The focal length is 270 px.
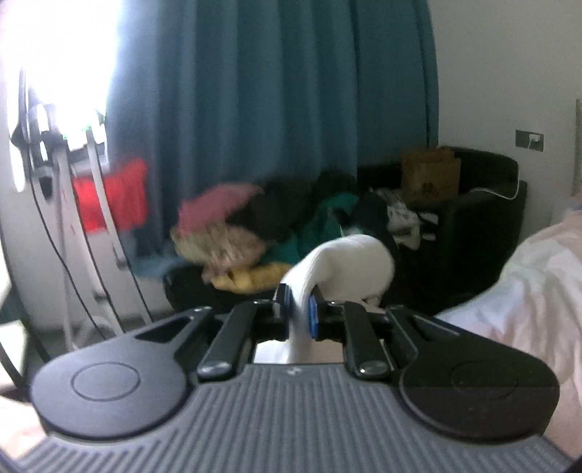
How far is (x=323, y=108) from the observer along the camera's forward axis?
1.244m

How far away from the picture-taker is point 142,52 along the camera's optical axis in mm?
767

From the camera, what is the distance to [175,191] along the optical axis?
1.031m

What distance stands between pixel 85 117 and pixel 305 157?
97.4 centimetres

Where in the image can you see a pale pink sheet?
(538,269)

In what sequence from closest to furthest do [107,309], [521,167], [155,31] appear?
[107,309] → [155,31] → [521,167]

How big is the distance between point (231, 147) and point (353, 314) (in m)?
1.117

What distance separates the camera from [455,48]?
1.174 metres

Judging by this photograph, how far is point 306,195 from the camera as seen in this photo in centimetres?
102.1

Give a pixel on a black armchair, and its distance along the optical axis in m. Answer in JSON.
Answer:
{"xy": [473, 204], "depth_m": 0.864}

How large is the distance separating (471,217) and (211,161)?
3.524 ft

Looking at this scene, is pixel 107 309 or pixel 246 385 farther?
pixel 107 309

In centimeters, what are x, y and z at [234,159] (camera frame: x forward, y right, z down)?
(113.0, -26.7, -30.7)

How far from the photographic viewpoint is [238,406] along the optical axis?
44mm

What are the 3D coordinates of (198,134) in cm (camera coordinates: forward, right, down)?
(101.4, -40.0, -39.2)

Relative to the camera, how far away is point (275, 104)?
3.647ft

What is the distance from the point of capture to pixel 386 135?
4.708 feet

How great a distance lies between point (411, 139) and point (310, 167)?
73.3 centimetres

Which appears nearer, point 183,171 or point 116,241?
point 116,241
